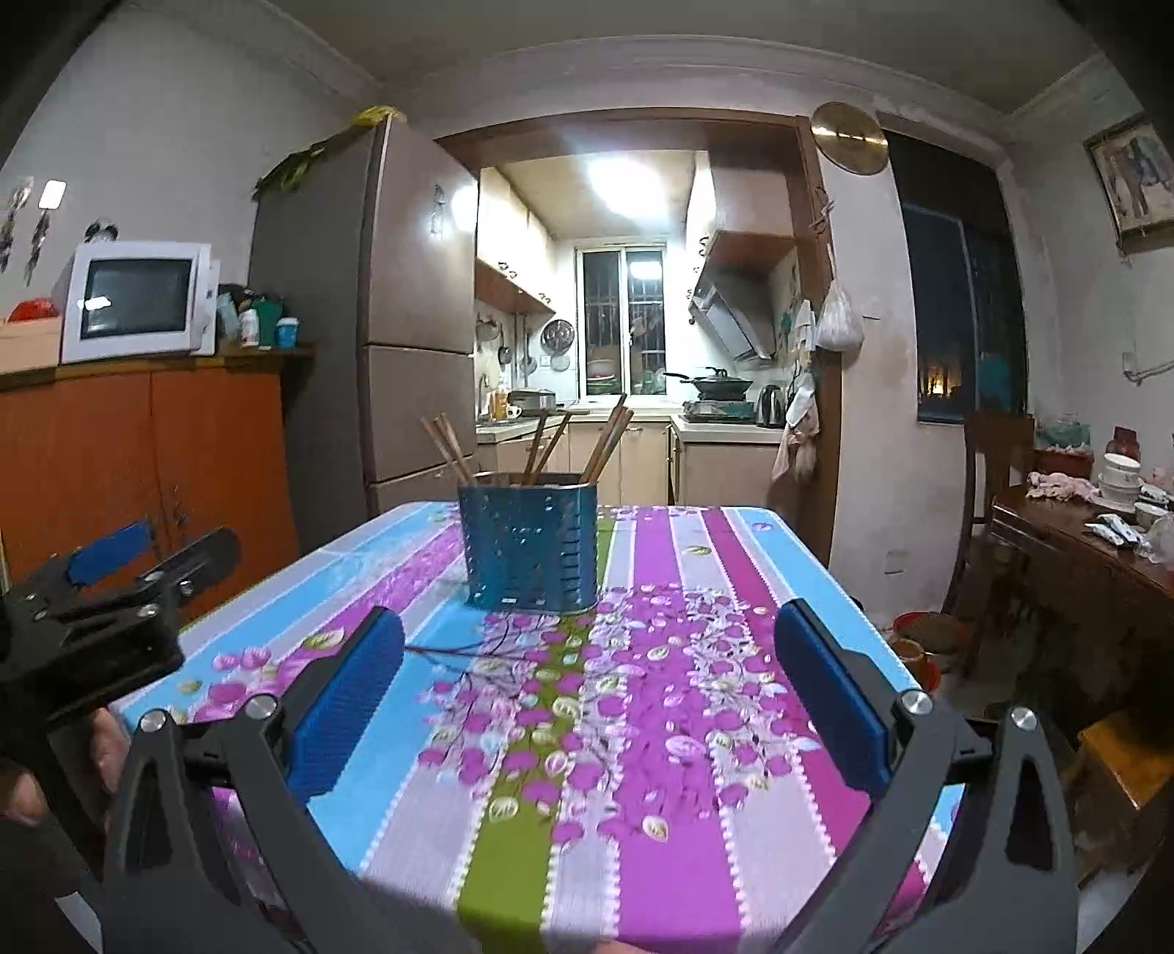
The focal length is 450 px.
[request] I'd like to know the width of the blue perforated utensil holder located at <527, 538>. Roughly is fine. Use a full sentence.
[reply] Width-wise, the blue perforated utensil holder located at <527, 538> comes in at 6 inches.
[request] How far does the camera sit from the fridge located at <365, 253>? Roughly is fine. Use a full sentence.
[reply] The scene depth at the fridge located at <365, 253> is 37 inches.
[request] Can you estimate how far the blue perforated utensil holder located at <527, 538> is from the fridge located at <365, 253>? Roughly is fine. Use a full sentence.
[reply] Between the fridge located at <365, 253> and the blue perforated utensil holder located at <527, 538>, the distance is 37 inches.
